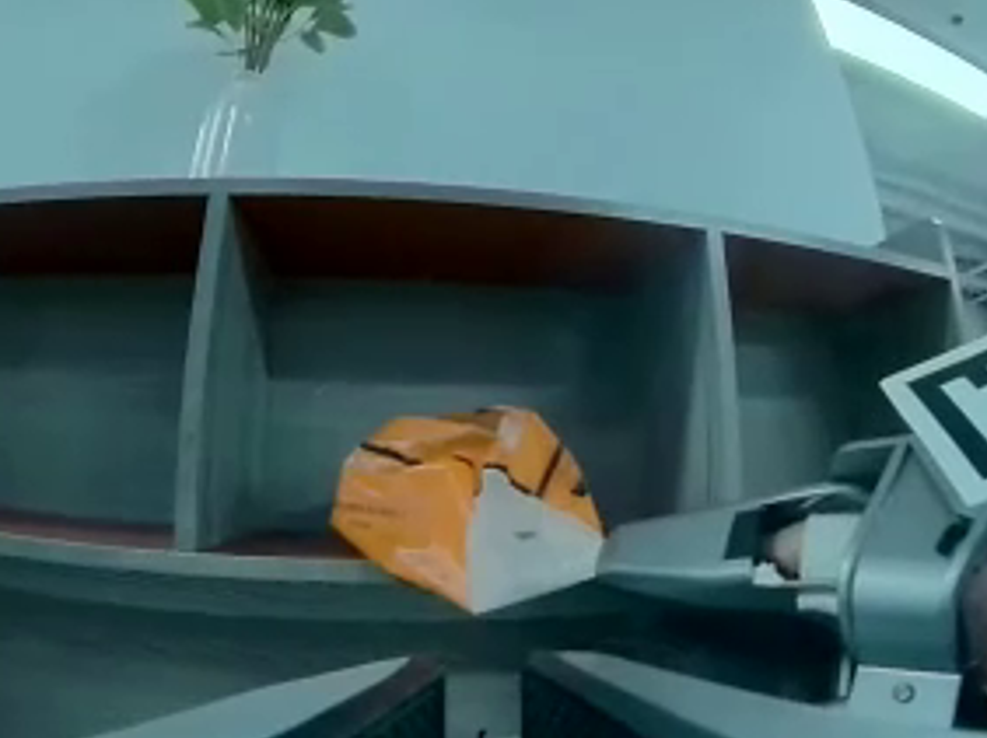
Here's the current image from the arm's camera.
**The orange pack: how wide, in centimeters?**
13.6 cm

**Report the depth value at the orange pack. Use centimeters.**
25.1 cm

